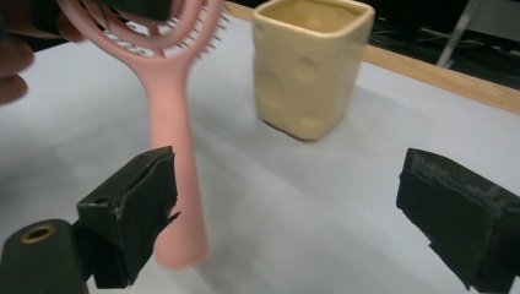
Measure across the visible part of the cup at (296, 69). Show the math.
True span ~ 9.2 cm
Edge pixels: (254, 69), (357, 69)
Span in pixels = 357 - 254 = 103 px
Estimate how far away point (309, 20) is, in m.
0.262
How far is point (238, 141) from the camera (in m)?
0.269
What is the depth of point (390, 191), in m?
0.225
